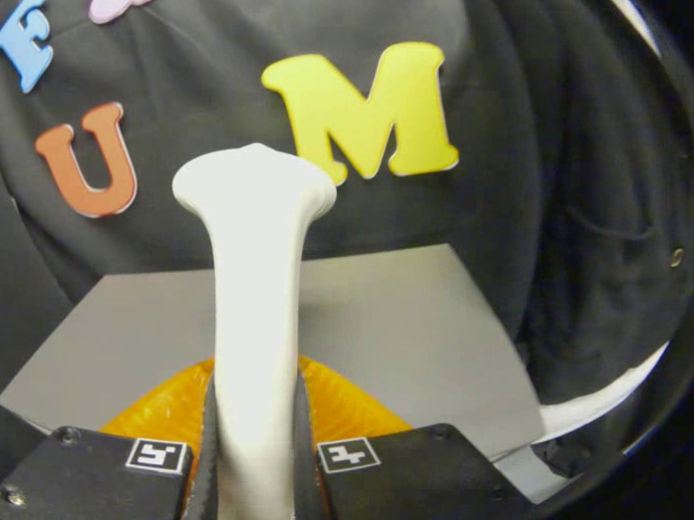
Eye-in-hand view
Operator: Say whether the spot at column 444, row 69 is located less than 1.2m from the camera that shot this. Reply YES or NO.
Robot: YES
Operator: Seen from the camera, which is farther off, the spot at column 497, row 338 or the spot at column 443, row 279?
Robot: spot at column 443, row 279
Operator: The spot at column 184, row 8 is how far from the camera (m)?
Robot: 0.403
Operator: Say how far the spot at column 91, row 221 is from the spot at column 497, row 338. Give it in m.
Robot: 0.912
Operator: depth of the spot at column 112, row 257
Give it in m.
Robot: 0.705
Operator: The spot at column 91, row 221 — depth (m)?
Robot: 0.641
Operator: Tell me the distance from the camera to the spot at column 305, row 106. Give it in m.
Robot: 0.577
